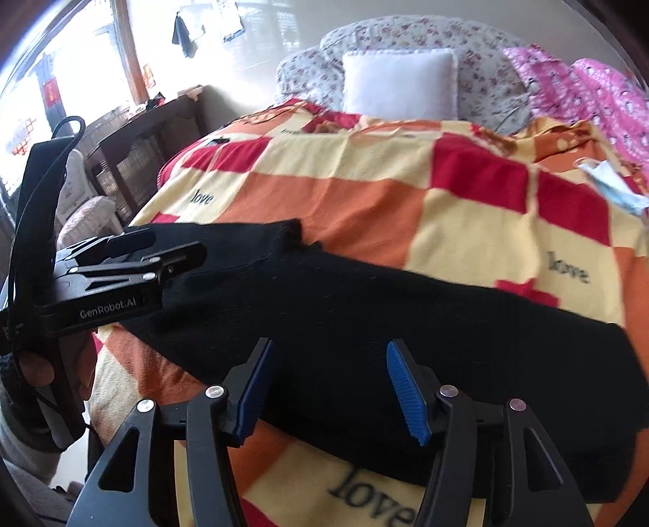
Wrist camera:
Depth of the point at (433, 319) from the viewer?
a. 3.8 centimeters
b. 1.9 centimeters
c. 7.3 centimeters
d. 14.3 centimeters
d
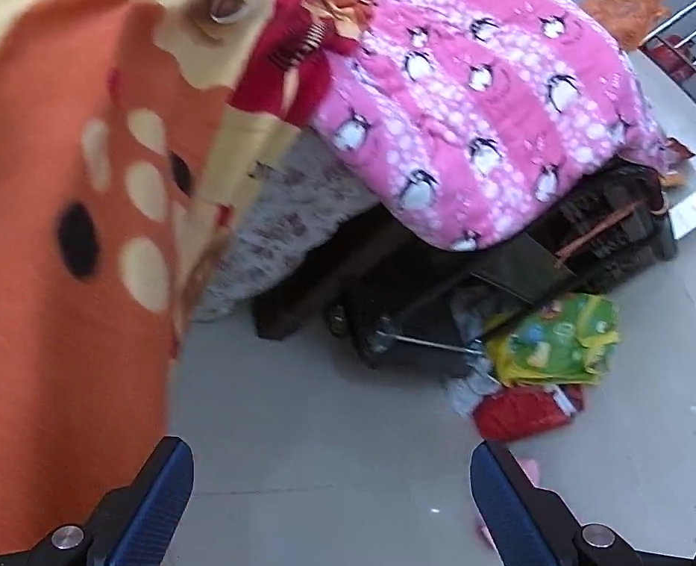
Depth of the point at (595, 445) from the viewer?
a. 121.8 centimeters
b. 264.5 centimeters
a
